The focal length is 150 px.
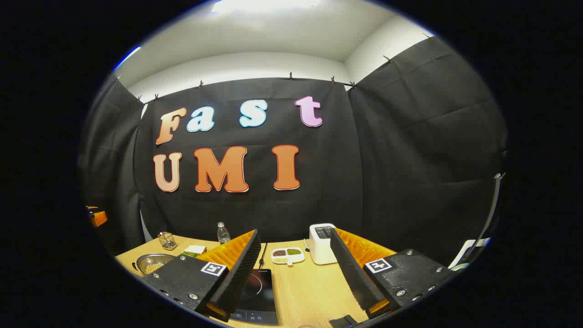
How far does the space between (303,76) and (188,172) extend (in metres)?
1.36

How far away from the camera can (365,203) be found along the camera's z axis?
3.125 feet

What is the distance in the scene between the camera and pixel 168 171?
76.6 centimetres

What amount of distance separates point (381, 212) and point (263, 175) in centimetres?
83.0

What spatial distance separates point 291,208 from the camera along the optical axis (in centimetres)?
91.6

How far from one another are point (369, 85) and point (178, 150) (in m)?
1.54

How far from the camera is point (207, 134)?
2.769 feet

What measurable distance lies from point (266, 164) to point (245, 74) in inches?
39.84

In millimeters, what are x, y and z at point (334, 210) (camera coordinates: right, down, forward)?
(295, 333, 944)

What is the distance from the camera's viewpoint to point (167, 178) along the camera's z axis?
0.76 metres

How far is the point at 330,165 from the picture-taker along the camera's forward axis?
979 millimetres

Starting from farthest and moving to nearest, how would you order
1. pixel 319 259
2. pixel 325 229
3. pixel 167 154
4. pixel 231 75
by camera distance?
pixel 231 75, pixel 167 154, pixel 325 229, pixel 319 259

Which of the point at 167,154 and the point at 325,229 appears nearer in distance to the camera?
the point at 325,229

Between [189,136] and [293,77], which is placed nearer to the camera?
[189,136]

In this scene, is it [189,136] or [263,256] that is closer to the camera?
[263,256]

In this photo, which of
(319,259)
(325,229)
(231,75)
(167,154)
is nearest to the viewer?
(319,259)

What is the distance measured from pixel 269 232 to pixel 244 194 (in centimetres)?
32.8

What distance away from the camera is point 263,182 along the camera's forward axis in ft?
2.98

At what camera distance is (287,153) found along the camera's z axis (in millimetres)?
944

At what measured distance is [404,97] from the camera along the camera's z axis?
1.925ft

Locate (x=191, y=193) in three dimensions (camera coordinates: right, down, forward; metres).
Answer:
(-0.672, 0.191, 0.799)

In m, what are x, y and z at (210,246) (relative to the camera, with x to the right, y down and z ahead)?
(-0.496, 0.538, 0.658)

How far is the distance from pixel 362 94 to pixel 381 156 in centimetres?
62.6
